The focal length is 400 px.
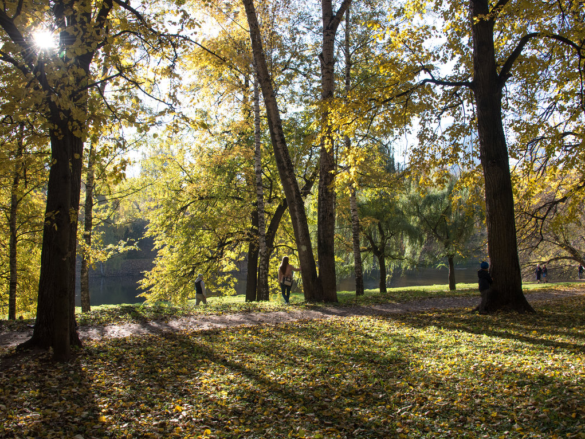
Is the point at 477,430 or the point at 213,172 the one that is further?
the point at 213,172

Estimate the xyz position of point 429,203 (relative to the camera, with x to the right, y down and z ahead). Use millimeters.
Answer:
(7708, -923, 22413)

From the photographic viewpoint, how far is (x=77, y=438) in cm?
348

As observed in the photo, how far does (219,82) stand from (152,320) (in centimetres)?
820

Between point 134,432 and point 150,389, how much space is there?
3.35 feet

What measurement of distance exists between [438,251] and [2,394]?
21.2 meters

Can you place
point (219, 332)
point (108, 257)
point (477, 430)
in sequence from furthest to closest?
1. point (108, 257)
2. point (219, 332)
3. point (477, 430)

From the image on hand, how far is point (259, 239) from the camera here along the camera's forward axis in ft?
51.9

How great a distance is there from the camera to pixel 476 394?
4.20m

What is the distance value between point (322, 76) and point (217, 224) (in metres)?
7.62

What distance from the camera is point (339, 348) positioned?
626 cm

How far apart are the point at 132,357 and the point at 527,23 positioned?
1106cm

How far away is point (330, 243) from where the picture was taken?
11.3 m

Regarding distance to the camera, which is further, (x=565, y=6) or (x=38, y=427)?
(x=565, y=6)

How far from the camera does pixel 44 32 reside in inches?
206

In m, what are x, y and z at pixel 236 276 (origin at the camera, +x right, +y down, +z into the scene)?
(-7.35, 7.53, 52.91)

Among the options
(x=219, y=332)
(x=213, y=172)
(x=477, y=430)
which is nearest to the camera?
(x=477, y=430)

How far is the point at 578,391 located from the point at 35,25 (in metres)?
8.14

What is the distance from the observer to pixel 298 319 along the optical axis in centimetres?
896

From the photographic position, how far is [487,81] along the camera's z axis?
8594 millimetres

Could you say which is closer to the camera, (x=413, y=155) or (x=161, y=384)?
(x=161, y=384)

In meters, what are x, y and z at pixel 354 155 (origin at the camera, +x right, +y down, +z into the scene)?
(1.70, -1.74, 10.87)

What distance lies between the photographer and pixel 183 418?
397 centimetres
